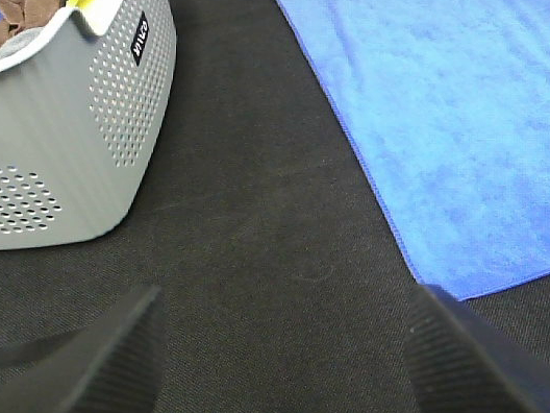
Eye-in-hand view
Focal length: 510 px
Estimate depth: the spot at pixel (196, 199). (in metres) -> 0.475 m
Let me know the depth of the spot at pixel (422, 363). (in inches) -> 4.4 in
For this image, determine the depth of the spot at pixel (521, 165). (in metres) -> 0.468 m
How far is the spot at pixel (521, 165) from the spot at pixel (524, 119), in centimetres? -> 6.2 cm
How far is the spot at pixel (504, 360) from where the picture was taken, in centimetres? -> 8.5 cm
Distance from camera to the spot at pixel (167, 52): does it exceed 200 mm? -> yes
